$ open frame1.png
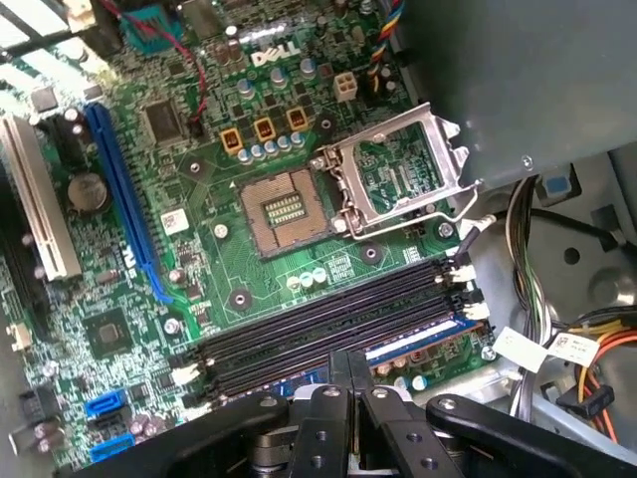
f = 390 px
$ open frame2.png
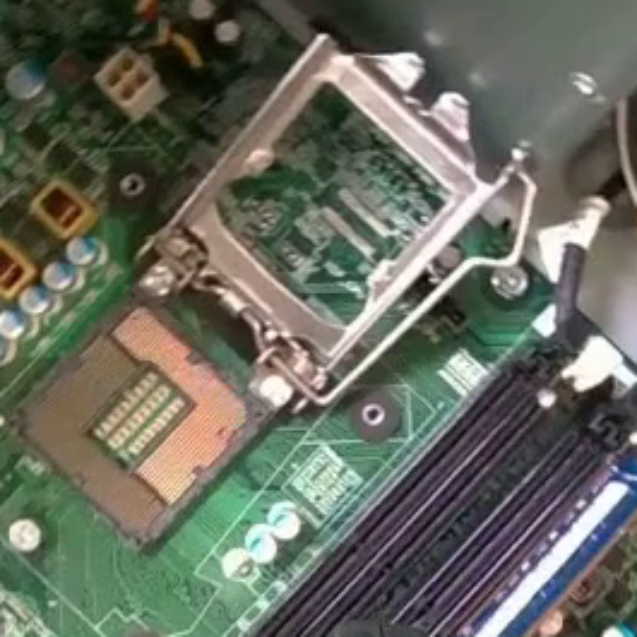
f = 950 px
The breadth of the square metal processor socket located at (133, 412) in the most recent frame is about 4.1 cm.
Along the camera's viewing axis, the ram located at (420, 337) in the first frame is 18.7 cm out.
